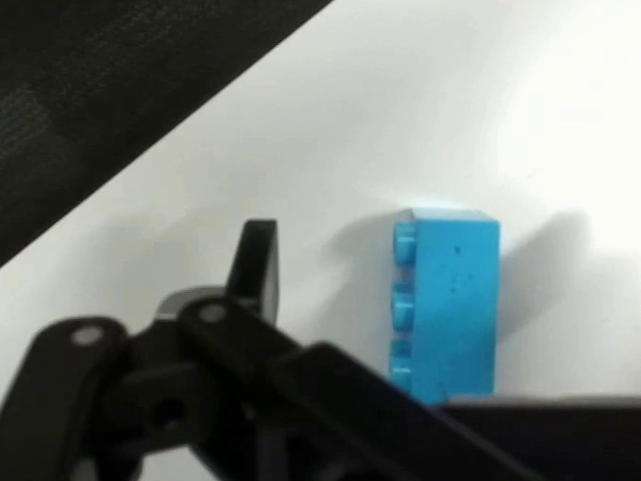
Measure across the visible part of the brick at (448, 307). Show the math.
Physical span ≈ 2.5 cm
Endpoints: (392, 305), (497, 309)
Apparent span = √((497 − 392)² + (309 − 305)²) = 105 px
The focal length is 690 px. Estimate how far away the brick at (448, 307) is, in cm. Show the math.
Depth = focal length × physical span ÷ apparent span = 690 × 2.5 ÷ 105 = 16.4 cm
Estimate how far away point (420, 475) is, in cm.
7.2
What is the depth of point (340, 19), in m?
0.19
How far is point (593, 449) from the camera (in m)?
0.09
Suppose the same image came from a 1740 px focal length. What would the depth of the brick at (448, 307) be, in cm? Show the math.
Depth = focal length × physical span ÷ apparent span = 1740 × 2.5 ÷ 105 = 41.4 cm
